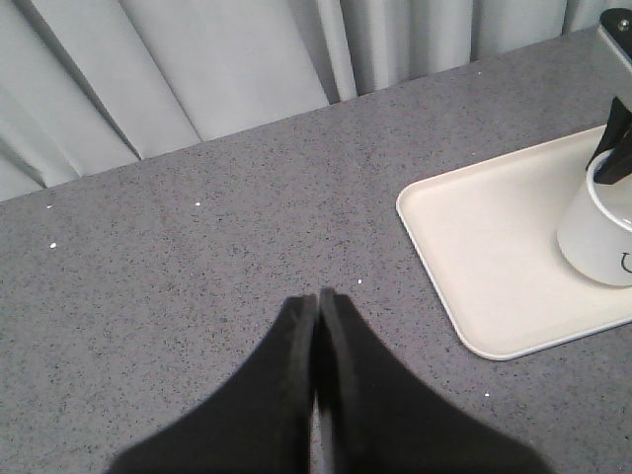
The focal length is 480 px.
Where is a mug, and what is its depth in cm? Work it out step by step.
Location: (595, 224)
Edge pixels: (594, 159), (594, 279)
Span in pixels = 279 - 159 = 120 px
Physical span ≈ 10.2 cm
Depth = focal length · physical span / span in pixels = 480 · 10.2 / 120 = 40.8 cm
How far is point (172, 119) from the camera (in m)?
0.651
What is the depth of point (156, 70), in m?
0.599
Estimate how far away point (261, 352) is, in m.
0.089
